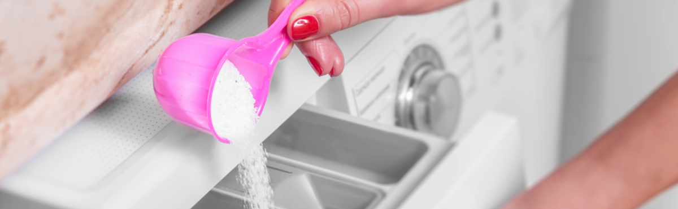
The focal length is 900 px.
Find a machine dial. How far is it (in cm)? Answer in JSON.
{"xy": [427, 94], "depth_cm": 59.5}
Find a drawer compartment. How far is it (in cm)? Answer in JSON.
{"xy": [345, 147], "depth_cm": 51.2}
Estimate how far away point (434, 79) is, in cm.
59.3
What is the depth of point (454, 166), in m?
0.486
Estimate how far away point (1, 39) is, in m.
0.359
